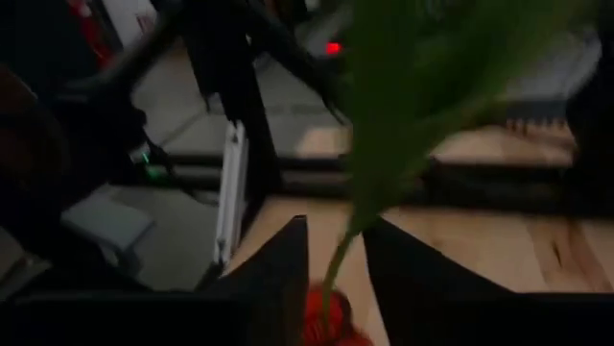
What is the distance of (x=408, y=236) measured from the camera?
0.086m

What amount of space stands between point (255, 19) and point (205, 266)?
24.6 cm

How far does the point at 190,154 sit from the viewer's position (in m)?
0.489

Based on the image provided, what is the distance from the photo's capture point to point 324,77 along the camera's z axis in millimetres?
296

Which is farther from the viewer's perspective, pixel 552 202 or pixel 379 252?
pixel 552 202

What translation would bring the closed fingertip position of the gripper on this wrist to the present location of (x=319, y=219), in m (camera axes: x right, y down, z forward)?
(0.000, 0.034, 0.246)

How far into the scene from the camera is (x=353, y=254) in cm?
30.8

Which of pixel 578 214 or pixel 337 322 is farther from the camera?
pixel 578 214

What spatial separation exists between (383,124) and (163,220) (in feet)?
1.282

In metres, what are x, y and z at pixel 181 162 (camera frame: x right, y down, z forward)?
(-0.199, -0.016, 0.479)

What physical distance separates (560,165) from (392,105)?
1.140 feet

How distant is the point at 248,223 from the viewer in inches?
14.39

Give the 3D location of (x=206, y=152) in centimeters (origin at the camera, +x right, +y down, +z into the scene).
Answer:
(-16.2, -3.3, 48.4)

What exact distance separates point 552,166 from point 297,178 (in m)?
0.285

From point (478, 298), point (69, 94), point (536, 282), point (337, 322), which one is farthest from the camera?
point (69, 94)

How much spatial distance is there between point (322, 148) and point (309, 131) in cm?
7.0

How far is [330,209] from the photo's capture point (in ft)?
1.199

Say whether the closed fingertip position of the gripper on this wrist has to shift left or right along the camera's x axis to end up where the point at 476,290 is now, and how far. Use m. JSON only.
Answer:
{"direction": "right", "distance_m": 0.021}

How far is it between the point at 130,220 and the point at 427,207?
368 mm

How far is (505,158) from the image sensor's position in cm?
36.8

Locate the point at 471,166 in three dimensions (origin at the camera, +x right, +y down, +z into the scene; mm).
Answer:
(185, -8, 354)

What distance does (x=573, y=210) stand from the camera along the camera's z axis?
0.974 ft

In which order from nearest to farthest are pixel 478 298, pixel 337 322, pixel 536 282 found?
1. pixel 478 298
2. pixel 337 322
3. pixel 536 282

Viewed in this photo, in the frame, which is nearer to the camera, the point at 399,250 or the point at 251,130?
the point at 399,250

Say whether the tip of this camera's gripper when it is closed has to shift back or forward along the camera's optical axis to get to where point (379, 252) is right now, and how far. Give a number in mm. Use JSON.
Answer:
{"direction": "back", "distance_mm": 21}

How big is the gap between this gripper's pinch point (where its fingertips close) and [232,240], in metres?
0.249

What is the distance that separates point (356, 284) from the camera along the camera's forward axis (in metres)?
0.279
